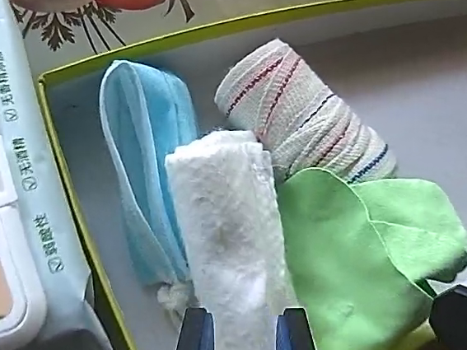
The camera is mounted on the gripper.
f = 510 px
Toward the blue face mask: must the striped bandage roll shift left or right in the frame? left
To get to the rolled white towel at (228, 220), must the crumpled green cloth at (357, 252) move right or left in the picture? left
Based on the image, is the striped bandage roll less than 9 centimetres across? yep
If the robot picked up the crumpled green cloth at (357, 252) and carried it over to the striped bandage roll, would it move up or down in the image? up
